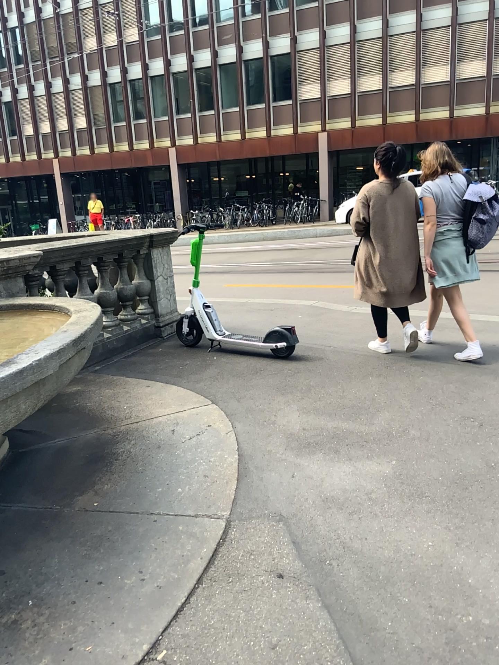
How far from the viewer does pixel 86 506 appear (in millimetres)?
2572

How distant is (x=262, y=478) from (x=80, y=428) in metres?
1.30

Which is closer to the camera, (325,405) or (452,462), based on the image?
(452,462)

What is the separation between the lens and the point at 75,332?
2.65 meters

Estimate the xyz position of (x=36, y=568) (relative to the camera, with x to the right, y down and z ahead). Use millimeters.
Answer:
(-833, 958, 2176)

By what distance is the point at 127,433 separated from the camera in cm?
332

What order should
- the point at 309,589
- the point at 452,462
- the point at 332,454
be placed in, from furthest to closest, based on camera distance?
the point at 332,454 → the point at 452,462 → the point at 309,589

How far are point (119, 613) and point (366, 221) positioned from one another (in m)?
3.28

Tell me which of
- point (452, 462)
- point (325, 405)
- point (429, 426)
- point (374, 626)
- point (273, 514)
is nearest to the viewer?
point (374, 626)

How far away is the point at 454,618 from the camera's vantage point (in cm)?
182

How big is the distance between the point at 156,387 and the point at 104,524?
5.60 feet

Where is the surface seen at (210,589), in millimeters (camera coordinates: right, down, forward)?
(-138, 963, 2016)

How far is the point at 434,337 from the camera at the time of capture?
185 inches

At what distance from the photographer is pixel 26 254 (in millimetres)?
3859

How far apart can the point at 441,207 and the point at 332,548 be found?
2963 mm

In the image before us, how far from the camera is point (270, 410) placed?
3564 millimetres

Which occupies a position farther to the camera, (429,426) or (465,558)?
(429,426)

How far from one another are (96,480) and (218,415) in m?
0.95

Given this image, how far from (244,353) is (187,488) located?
2128 millimetres

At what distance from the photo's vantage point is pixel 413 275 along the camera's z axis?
436 centimetres

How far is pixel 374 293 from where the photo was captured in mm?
4453

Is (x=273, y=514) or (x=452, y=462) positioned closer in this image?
(x=273, y=514)

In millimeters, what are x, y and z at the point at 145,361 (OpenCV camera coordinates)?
(-867, 303, 4668)
